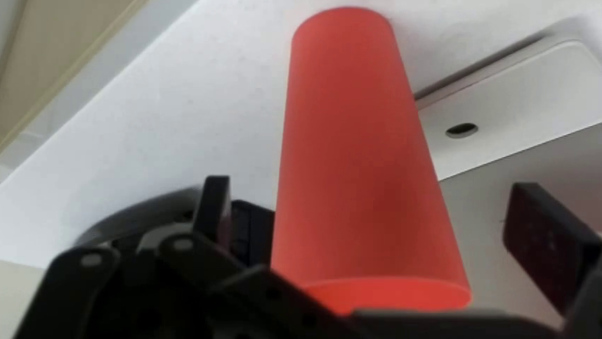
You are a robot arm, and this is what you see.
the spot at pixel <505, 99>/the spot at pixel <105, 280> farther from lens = the spot at pixel <505, 99>
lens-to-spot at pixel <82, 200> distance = 49.5 centimeters
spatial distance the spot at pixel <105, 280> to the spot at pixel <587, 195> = 32.2 centimeters
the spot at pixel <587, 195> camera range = 33.7 centimeters
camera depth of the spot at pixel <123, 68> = 31.6 centimeters
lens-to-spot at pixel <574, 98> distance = 32.0 centimeters
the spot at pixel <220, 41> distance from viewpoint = 29.5 centimeters
